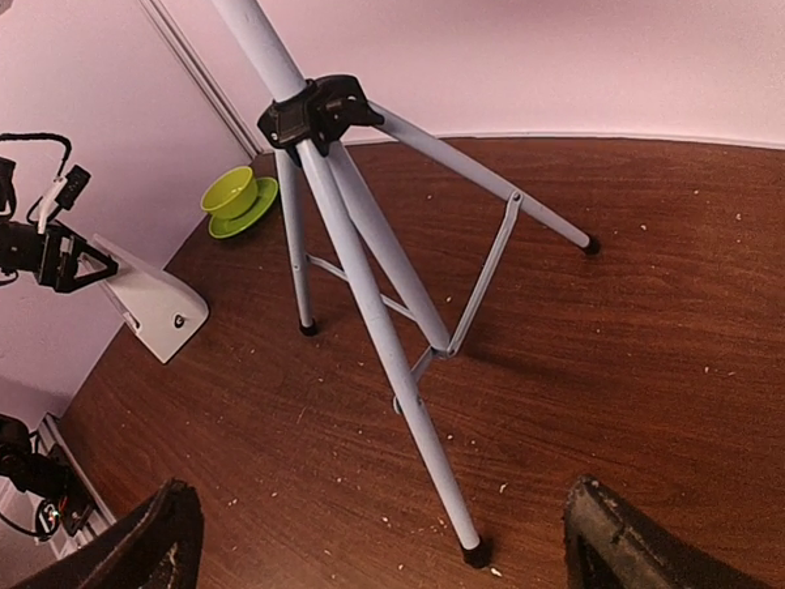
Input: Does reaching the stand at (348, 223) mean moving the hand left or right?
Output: Left.
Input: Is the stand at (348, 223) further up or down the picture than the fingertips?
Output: Up.
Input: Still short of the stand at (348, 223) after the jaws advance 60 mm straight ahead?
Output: Yes.
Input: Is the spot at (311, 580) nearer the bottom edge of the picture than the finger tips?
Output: Yes.
